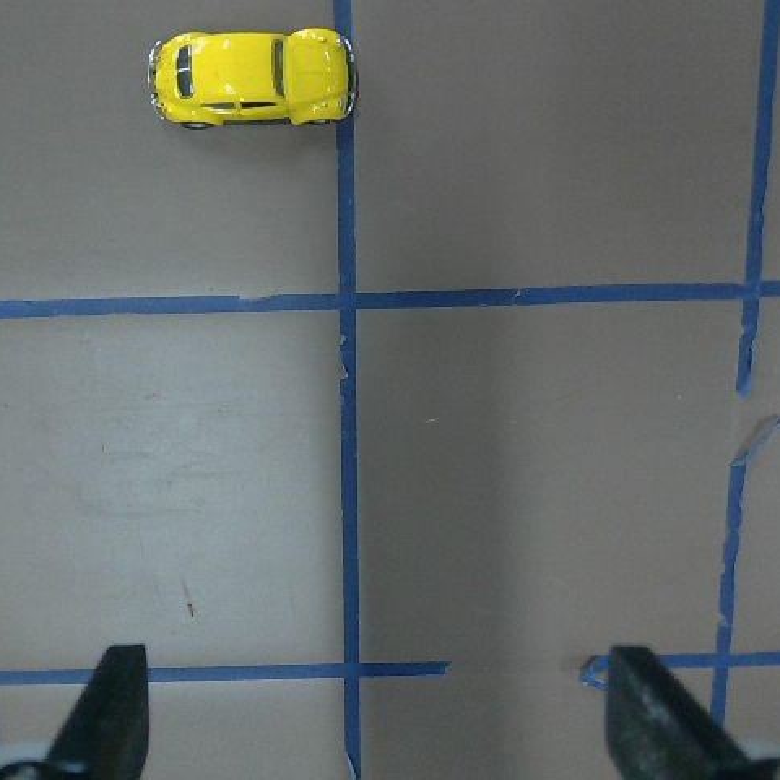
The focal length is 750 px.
Question: What is the two-direction offset between the gripper axis and the yellow beetle car seen at (x=216, y=80)?
A) 2.5 inches to the right / 7.8 inches up
B) 2.5 inches to the left / 7.8 inches down
C) 2.5 inches to the left / 7.8 inches up
D) 2.5 inches to the right / 7.8 inches down
Answer: C) 2.5 inches to the left / 7.8 inches up

Question: Still short of the yellow beetle car seen at (x=216, y=80) after the jaws advance 20 inches straight ahead?
A) Yes
B) No
Answer: B) No

